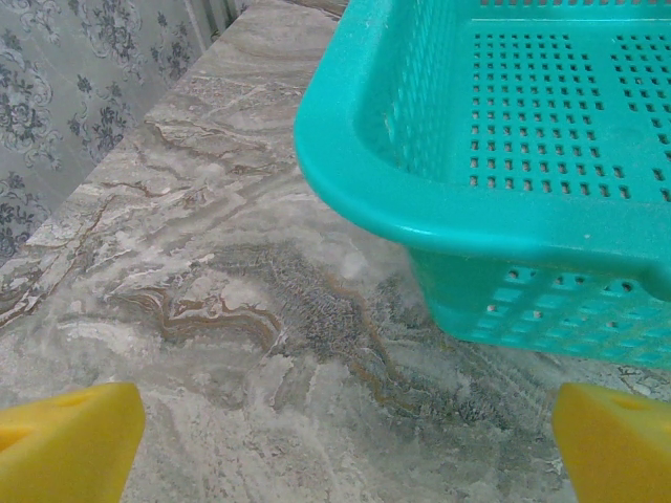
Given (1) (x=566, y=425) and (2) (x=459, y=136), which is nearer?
(1) (x=566, y=425)

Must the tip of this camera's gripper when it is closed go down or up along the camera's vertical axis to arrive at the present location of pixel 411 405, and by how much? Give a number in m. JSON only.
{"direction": "down", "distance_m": 0.021}

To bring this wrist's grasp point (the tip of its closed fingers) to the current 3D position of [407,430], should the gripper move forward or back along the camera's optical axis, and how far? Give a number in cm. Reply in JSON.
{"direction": "forward", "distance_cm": 5.2}

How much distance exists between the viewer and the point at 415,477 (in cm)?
13.5

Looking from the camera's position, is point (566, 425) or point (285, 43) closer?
point (566, 425)

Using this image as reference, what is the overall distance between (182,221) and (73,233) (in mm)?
62

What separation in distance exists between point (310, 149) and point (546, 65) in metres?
0.271

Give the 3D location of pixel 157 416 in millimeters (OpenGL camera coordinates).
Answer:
(-70, -63, -156)

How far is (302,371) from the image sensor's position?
16.2cm

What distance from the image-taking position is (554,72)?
0.272 meters

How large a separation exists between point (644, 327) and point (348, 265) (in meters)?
0.114

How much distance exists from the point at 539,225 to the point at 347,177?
0.032m

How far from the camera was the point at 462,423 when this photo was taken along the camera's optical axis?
5.68 inches

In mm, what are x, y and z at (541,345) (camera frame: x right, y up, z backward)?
(71, -33, -145)

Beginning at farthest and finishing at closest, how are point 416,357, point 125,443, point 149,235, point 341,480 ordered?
point 149,235
point 416,357
point 341,480
point 125,443

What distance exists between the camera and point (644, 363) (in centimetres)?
14.3

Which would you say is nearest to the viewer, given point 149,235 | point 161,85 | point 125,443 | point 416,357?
point 125,443

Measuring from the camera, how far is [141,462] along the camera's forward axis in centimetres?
14.6

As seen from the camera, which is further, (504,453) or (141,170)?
(141,170)

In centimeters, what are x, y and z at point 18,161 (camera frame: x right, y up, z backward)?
(-21.6, 6.1, -27.3)

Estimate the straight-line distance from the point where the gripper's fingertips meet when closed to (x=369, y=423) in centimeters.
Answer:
6.1

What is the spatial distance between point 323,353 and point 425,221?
112 millimetres

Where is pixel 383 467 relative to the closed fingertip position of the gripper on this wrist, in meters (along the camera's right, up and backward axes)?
(0.013, -0.038, -0.045)

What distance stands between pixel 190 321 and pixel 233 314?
0.019 metres

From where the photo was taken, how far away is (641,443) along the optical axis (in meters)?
0.067

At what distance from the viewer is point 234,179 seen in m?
0.238

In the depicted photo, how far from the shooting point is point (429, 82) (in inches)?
7.39
